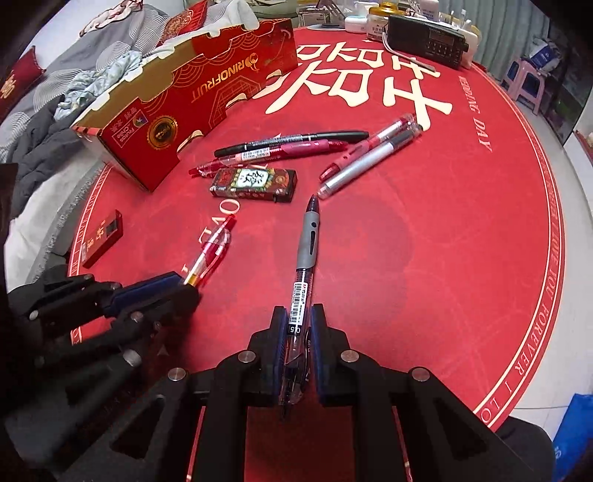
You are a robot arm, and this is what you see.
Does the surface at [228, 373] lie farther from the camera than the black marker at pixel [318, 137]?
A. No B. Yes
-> A
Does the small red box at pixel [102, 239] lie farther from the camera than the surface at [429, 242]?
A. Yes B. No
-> A
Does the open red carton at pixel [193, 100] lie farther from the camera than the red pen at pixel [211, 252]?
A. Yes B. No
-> A
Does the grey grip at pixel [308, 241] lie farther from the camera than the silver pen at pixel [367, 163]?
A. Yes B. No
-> B
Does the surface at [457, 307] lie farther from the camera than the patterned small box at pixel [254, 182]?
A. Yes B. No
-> B
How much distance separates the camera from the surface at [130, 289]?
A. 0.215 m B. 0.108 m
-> B
